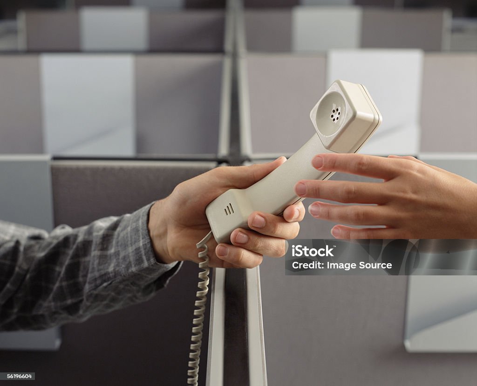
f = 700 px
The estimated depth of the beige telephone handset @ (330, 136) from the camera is 65.0 cm.
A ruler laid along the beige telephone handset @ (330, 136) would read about 20.0 cm.
